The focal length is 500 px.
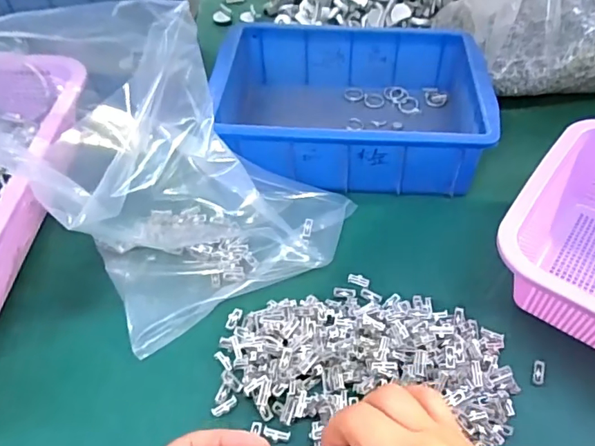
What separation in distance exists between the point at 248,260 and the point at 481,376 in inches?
7.44

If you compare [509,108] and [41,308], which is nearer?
[41,308]

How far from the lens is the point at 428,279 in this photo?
1.251ft

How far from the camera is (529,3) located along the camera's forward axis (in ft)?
1.72

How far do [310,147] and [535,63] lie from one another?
0.836 ft

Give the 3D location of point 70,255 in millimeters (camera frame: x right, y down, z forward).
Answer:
(-177, 26, 409)

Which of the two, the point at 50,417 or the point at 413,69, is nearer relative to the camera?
the point at 50,417

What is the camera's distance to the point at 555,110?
52.1 cm

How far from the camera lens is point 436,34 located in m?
0.50

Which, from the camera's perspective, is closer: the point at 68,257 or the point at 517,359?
the point at 517,359

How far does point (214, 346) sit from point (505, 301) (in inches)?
8.40

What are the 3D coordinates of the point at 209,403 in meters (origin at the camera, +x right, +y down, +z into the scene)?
(-0.056, 0.116, 0.328)

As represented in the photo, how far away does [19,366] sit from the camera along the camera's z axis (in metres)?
0.36

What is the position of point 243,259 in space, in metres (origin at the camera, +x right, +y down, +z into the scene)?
(-0.042, 0.028, 0.398)

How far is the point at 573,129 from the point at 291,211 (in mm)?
234

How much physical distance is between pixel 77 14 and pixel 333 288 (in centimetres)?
24.4

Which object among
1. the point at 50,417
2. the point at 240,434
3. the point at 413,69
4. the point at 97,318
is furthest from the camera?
the point at 413,69

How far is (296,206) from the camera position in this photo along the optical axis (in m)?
0.43

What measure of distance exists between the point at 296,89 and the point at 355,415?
389mm

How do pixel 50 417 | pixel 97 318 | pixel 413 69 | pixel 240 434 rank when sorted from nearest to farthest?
pixel 240 434
pixel 50 417
pixel 97 318
pixel 413 69

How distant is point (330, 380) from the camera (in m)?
0.33

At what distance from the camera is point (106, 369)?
0.35 m

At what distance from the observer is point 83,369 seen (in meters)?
0.35
